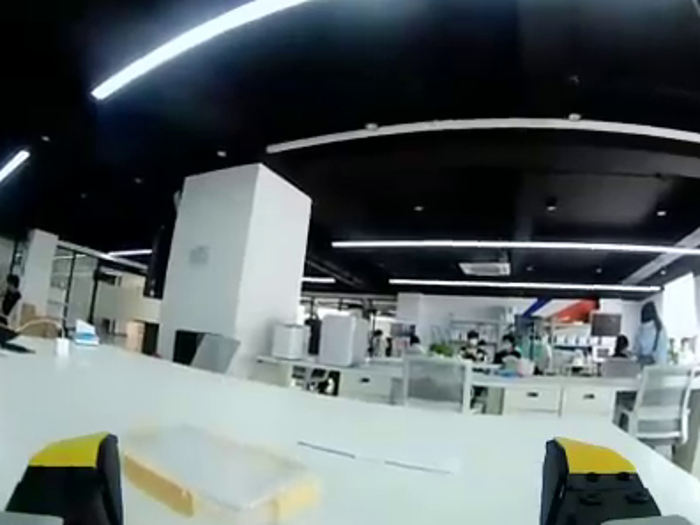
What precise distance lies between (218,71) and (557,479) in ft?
9.818

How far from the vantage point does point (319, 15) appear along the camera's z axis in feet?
6.516

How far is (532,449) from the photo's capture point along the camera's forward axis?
0.635 m

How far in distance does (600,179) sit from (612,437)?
3.521 m

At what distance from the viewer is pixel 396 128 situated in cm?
292.0

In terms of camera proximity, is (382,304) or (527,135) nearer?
(527,135)

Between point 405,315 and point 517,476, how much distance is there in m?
5.258

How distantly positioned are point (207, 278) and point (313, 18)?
240.6 centimetres

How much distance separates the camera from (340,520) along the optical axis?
1.113 feet

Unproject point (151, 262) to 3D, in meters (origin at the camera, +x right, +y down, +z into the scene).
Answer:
(-2.223, -0.022, 3.779)

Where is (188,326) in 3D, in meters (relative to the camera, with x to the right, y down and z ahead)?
(-1.514, 0.588, 3.243)

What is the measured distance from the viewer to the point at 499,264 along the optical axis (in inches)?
214.01

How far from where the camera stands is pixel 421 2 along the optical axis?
1.839m

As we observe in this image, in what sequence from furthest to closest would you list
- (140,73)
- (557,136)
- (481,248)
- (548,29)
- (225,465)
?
(481,248), (557,136), (140,73), (548,29), (225,465)

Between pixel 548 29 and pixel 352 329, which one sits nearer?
pixel 548 29

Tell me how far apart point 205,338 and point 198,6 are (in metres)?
2.125

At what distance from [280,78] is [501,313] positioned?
493.1 centimetres

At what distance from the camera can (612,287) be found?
5.372 metres

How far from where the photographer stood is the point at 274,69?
2.462 m

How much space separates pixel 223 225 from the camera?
3.401m

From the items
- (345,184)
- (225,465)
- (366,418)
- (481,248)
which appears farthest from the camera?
(481,248)

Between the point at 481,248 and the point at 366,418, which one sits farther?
the point at 481,248

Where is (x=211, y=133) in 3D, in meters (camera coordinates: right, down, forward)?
(-1.274, -1.219, 3.173)
